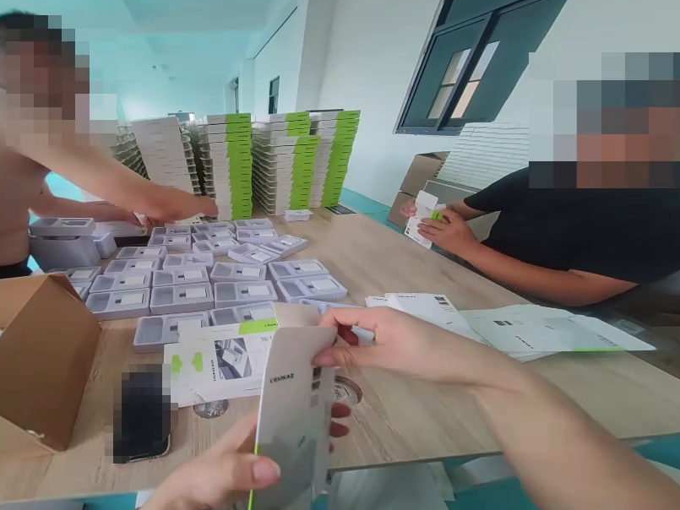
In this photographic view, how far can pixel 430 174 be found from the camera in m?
2.619

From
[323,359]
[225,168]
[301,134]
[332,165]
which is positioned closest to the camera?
[323,359]

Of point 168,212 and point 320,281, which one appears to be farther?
point 320,281

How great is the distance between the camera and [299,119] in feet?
3.357

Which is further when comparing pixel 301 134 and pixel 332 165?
pixel 332 165

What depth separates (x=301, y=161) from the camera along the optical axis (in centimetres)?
104.3

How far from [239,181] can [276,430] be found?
964 mm

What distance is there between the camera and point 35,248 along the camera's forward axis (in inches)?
16.69

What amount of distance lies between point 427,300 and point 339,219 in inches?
26.26

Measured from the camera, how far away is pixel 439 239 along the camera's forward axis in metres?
0.864

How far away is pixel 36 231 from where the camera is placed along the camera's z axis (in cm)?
43.3

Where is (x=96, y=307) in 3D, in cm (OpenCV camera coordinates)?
(-49.7, 15.2, 41.2)

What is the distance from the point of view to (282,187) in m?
1.068

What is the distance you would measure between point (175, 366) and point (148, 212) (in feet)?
1.343

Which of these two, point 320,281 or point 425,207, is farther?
point 425,207

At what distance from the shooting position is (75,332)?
0.282 meters

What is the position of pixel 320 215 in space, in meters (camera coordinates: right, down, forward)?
(-0.084, -0.222, 1.190)

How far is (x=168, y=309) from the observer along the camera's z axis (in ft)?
1.512

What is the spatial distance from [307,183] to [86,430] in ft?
3.673

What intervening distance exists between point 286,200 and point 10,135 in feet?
2.907

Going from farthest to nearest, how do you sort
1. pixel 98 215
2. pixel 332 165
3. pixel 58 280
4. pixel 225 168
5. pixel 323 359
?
pixel 332 165 → pixel 225 168 → pixel 98 215 → pixel 58 280 → pixel 323 359

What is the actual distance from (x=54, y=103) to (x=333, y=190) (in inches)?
40.26

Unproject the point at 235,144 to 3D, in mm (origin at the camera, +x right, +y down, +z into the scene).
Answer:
(-335, -503, 851)
